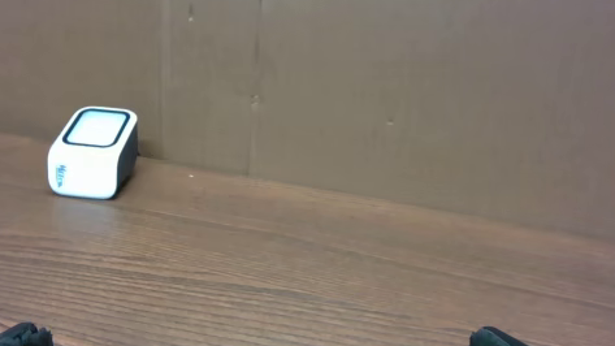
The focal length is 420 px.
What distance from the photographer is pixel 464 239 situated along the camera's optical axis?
564mm

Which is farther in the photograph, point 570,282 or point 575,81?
point 575,81

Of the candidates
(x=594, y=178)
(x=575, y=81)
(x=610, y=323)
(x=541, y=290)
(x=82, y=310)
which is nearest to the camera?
(x=82, y=310)

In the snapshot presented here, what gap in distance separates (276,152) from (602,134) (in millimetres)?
428

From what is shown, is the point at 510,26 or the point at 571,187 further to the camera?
the point at 571,187

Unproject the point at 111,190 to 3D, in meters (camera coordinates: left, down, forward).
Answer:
(0.253, 0.022, 0.520)

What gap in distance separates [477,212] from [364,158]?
0.181 meters

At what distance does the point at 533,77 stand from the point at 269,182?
0.378 m

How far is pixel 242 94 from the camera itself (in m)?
0.621

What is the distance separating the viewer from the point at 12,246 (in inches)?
16.02

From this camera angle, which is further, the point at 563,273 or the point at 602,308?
the point at 563,273

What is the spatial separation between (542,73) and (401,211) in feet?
0.808

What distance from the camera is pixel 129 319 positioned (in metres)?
0.341

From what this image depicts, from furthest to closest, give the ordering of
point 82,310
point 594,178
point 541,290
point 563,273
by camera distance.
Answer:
point 594,178
point 563,273
point 541,290
point 82,310

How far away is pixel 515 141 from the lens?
0.591 meters

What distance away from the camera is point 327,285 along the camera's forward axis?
42.9 cm

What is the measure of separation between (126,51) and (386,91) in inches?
15.32

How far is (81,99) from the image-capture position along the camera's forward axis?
663 mm

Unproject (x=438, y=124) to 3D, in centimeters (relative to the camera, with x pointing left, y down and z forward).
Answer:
(-17.7, -6.6, 59.6)

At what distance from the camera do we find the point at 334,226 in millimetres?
545

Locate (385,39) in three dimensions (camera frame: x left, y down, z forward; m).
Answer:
(-0.100, -0.173, 0.568)

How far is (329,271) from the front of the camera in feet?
1.484

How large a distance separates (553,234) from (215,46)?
543 mm
